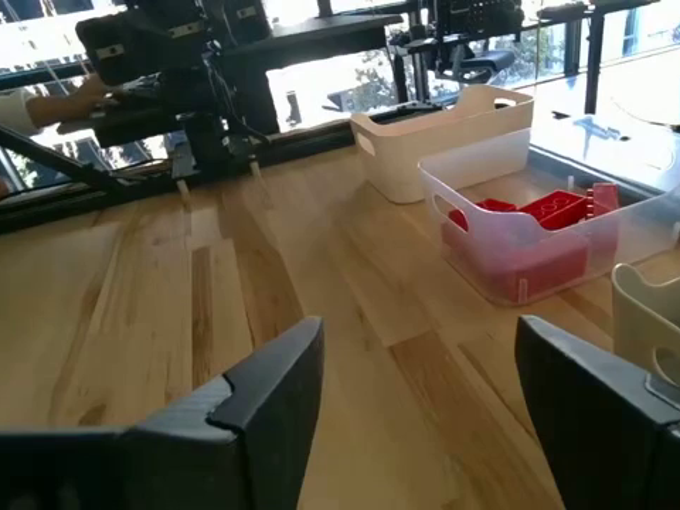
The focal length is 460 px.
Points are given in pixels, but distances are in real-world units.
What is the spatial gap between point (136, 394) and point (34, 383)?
0.09 m

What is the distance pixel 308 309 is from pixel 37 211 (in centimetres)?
50.1

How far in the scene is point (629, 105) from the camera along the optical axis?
3275 mm

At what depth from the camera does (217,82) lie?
0.64m

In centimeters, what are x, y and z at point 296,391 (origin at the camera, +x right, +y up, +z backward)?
(-0.8, -2.5, -8.3)

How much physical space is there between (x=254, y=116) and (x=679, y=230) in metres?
0.91

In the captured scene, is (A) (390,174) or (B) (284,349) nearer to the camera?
(B) (284,349)

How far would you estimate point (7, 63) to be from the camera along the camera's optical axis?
3187mm

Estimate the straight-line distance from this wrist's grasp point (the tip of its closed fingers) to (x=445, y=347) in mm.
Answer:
212

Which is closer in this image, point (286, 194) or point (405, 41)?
point (286, 194)

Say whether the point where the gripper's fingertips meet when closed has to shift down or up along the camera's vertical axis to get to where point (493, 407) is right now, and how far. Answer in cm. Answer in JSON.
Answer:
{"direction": "down", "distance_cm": 6.9}

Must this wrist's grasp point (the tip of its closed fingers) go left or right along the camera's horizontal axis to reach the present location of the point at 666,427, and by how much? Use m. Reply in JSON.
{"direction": "right", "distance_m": 0.021}

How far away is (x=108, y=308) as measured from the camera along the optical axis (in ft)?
1.44

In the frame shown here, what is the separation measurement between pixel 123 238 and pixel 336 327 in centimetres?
35.0

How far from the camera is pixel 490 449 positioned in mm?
236

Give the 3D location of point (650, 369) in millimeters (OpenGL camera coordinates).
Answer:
(142, -52, -196)

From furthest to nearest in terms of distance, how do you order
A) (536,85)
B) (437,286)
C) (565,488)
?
(536,85) → (437,286) → (565,488)

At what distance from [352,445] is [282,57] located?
0.98m

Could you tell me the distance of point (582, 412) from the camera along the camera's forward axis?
0.07 m

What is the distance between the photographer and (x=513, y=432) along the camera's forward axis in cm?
24.2

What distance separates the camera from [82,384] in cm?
35.0

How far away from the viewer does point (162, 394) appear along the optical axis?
12.74 inches

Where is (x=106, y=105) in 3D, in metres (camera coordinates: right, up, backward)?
(-0.300, 0.194, -0.620)

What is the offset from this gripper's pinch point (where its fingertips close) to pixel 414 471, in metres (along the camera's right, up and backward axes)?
(0.019, -0.094, -0.128)

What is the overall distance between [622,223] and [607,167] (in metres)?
0.17

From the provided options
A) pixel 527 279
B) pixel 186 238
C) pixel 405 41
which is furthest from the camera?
pixel 405 41

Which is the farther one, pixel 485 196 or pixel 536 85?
pixel 536 85
